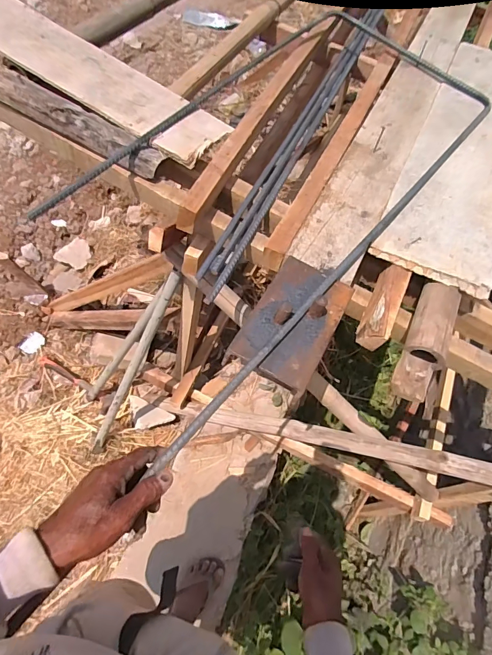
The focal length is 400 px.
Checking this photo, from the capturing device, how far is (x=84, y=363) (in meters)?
1.615

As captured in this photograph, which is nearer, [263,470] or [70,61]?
[70,61]

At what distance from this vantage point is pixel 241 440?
1.509 metres

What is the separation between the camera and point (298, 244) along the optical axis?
664 mm

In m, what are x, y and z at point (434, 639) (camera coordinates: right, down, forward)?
(0.586, 0.971, 1.230)

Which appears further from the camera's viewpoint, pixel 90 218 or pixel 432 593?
pixel 90 218

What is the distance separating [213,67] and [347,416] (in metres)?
0.948

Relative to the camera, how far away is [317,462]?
1.446 meters

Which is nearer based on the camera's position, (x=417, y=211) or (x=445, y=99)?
(x=417, y=211)

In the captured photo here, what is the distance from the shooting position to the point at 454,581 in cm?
130.3

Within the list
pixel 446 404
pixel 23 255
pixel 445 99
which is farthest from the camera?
pixel 23 255

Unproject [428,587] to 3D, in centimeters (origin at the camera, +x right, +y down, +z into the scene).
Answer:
(61.7, 88.0, 133.8)

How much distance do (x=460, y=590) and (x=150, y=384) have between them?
4.236 feet

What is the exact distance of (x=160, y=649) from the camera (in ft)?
1.422

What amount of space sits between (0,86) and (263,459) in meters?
1.325

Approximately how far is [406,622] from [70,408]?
141.5 centimetres

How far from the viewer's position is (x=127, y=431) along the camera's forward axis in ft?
4.879

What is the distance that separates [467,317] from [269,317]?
0.409m

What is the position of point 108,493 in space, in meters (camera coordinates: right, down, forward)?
(-0.131, 0.159, 0.379)

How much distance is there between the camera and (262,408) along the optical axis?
5.189 ft

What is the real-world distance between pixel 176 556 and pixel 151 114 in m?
1.274

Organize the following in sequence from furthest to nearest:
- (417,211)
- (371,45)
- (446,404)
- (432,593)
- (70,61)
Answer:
(446,404) → (432,593) → (371,45) → (70,61) → (417,211)

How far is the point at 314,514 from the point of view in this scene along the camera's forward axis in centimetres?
191.5
